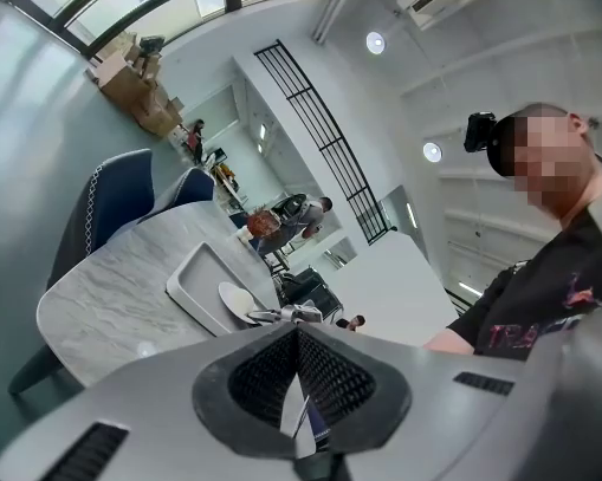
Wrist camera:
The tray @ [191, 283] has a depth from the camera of 37 cm.
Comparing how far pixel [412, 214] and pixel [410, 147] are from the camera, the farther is pixel [412, 214].
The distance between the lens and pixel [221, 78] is 343 cm.
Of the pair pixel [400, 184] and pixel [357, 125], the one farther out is pixel [400, 184].
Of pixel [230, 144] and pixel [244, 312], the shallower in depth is pixel [244, 312].
